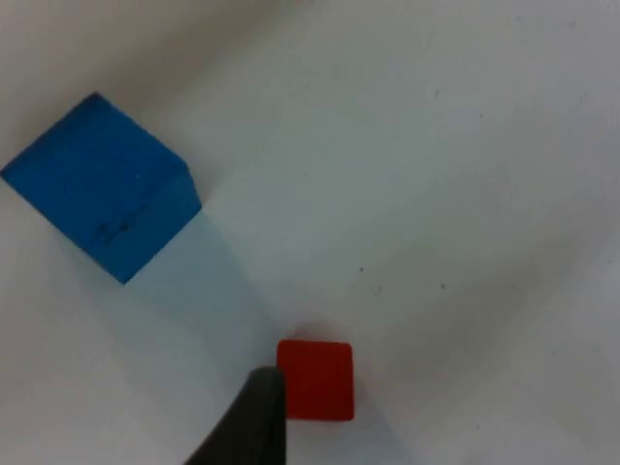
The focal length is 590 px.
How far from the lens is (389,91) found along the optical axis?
0.287 m

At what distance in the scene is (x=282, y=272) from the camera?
254 mm

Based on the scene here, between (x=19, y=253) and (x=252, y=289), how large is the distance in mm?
97

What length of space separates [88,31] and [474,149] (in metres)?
0.192

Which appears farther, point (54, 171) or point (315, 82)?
point (315, 82)

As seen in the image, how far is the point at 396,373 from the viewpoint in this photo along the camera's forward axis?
0.244m

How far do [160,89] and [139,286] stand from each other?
0.095m

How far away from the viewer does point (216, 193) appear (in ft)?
0.865

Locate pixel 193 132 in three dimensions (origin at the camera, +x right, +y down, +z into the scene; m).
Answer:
(-0.053, -0.054, 0.272)

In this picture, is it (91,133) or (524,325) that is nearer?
(91,133)

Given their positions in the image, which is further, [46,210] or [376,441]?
[376,441]

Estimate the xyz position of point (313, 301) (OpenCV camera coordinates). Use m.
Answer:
(0.002, 0.022, 0.251)

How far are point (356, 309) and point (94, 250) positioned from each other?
10.8cm

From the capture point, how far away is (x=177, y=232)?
0.836 feet

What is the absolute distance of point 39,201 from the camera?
0.658ft

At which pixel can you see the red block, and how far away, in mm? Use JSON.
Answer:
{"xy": [316, 381], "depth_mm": 210}

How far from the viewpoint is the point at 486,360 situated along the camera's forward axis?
24.9cm

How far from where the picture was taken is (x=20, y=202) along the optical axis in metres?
0.255

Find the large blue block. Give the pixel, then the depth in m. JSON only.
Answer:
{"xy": [102, 183], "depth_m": 0.205}
